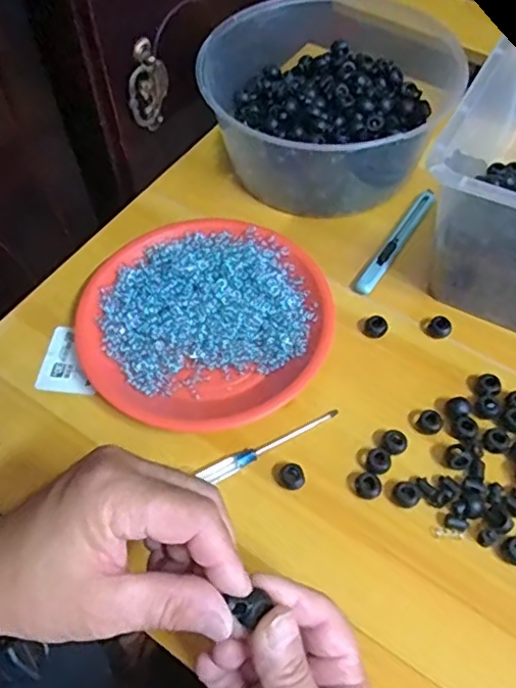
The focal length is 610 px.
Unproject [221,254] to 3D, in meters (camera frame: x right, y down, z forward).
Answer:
(-0.030, -0.073, 0.499)

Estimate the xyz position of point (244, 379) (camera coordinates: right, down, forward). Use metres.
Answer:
(-0.011, 0.027, 0.464)

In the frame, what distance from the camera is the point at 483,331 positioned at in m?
0.481

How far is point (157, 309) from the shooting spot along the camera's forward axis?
0.481 m

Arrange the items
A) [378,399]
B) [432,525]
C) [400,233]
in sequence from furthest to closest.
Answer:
1. [400,233]
2. [378,399]
3. [432,525]

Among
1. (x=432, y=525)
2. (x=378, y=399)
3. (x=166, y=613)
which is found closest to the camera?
(x=166, y=613)

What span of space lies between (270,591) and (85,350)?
252 millimetres

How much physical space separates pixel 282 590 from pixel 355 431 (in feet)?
0.546

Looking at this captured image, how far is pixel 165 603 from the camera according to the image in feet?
0.873

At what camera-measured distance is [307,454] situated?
433 mm

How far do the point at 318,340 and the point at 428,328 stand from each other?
94 millimetres

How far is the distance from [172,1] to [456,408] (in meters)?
0.417

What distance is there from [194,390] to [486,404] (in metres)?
0.214

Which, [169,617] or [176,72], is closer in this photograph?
[169,617]

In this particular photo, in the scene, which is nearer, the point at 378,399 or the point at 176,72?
the point at 378,399

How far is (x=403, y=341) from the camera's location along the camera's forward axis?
483 millimetres

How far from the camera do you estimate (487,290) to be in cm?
46.6

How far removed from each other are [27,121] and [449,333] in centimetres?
45.2

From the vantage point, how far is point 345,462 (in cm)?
43.1

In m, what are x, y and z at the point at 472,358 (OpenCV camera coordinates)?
(0.165, 0.011, 0.470)

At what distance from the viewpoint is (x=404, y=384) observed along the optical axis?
0.465 metres

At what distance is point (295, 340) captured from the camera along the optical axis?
0.465m

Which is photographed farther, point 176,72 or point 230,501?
point 176,72
